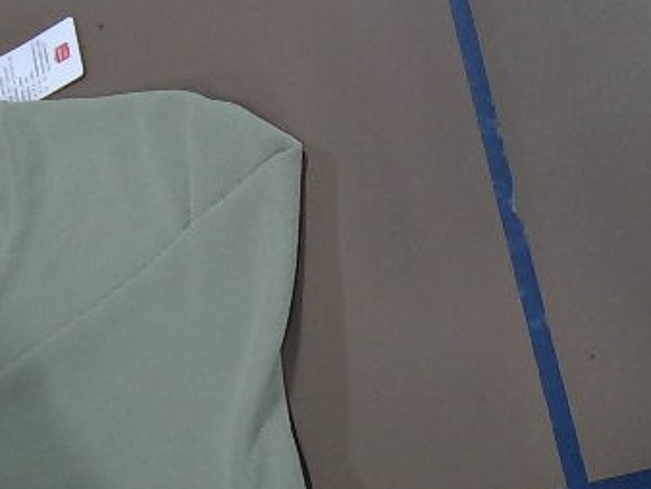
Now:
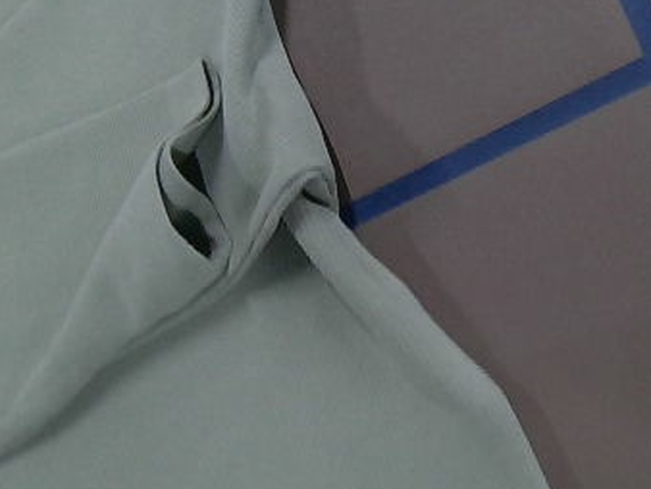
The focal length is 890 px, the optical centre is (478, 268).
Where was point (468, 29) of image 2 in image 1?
[434, 428]
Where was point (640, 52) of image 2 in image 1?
[564, 484]
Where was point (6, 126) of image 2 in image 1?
[55, 407]
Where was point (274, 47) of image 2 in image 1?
[278, 408]
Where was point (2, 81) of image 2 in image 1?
[58, 369]
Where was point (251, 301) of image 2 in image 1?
out of view
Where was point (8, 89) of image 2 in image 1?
[62, 376]
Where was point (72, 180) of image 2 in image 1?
[100, 468]
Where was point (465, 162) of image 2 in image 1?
out of view
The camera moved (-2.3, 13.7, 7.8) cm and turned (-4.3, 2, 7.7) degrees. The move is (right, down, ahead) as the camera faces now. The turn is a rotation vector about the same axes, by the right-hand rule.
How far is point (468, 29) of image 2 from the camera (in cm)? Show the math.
Match in image 1: (434, 428)
Lens distortion: small
With the camera's turn undone = (434, 428) rotated by (4.3, -2, -7.7) degrees = (421, 367)
Disparity in y = 367 - 29 = 338 px
Pixels from centre = 367 - 268 = 99 px
Depth = (focal length * move down - pixels from centre * move ahead) / disparity = (890 * 13.7 - 99 * 7.8) / 338 = (12193 - 772.2) / 338 = 11420.8 / 338 = 33.8 cm
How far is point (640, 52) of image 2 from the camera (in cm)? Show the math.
Match in image 1: (564, 484)
Lens distortion: small
With the camera's turn undone = (564, 484) rotated by (4.3, -2, -7.7) degrees = (555, 403)
Disparity in y = 403 - 52 = 351 px
Pixels from centre = 403 - 268 = 135 px
Depth = (focal length * move down - pixels from centre * move ahead) / disparity = (890 * 13.7 - 135 * 7.8) / 351 = (12193 - 1053) / 351 = 11140 / 351 = 31.7 cm
